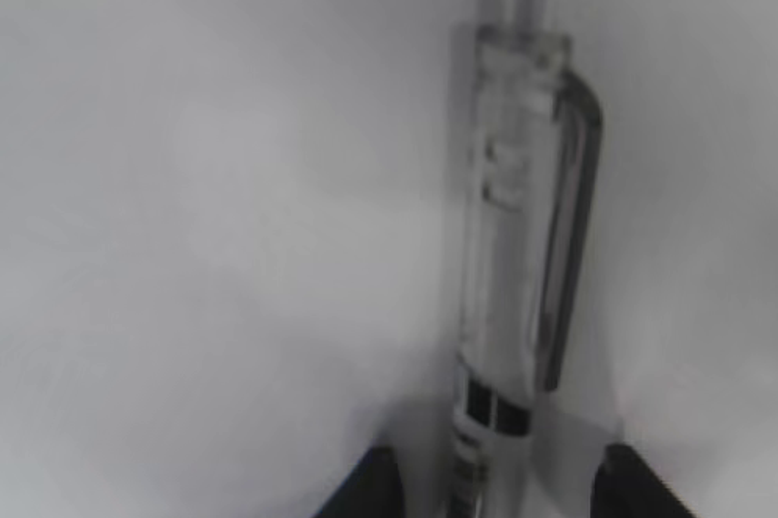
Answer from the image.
tip-to-grey pen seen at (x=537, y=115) offset - right 0.005m / up 0.057m / back 0.011m
